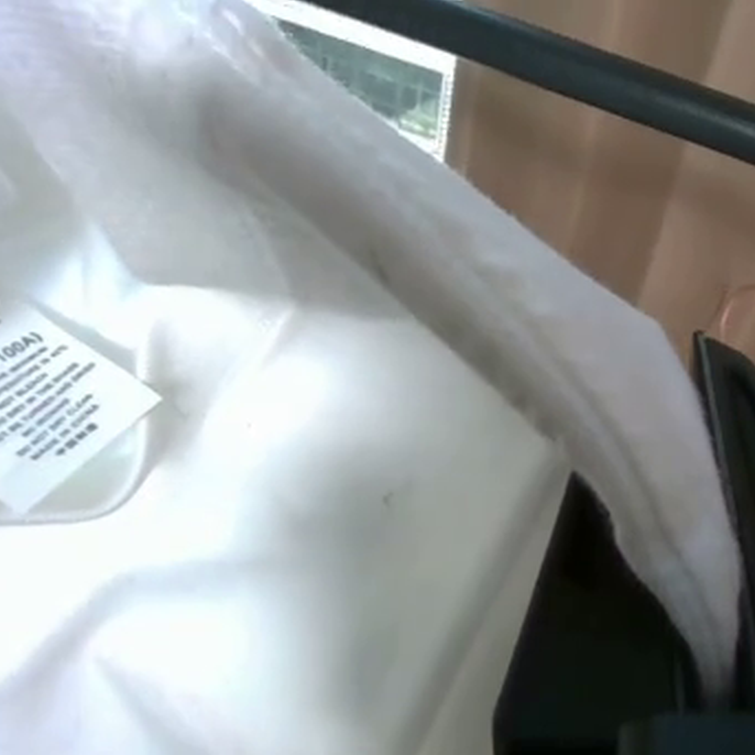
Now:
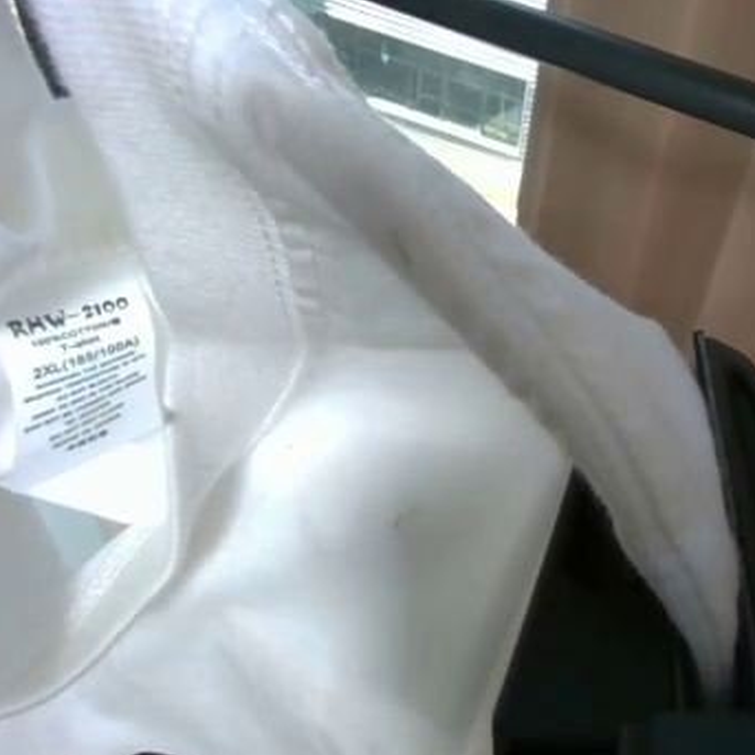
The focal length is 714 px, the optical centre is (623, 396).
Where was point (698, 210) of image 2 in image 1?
[629, 213]
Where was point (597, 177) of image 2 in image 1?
[520, 178]
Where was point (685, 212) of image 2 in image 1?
[615, 215]
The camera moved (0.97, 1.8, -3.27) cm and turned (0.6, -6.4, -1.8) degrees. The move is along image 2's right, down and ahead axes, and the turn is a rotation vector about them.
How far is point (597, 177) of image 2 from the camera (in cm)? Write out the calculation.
In image 1: (520, 178)
Lens distortion: small
With the camera's turn undone = (520, 178) rotated by (-0.6, 6.4, 1.8) degrees = (607, 186)
Shift in x = 607 - 597 = 10 px
Pixels from centre = 607 - 623 = -16 px
Depth = (focal length * move right - pixels from centre * move ahead) / shift = (714 * 0.97 - (-16) * (-3.27)) / 10 = (692.58 - 52.32) / 10 = 640.26 / 10 = 64.0 cm
